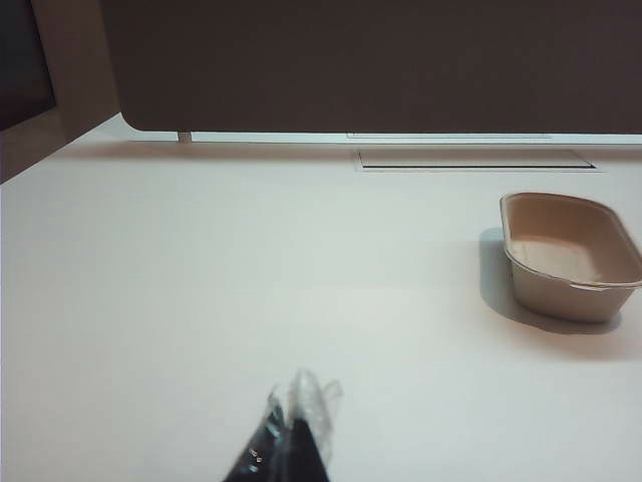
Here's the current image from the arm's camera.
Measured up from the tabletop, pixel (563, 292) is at 3.7 centimeters.
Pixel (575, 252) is 0.0 centimeters above the tabletop.
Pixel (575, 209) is 3.8 centimeters above the tabletop.
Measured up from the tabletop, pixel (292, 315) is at 0.0 centimeters.
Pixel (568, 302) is 2.5 centimeters above the tabletop.
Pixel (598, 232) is 2.6 centimeters above the tabletop.
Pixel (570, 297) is 3.3 centimeters above the tabletop.
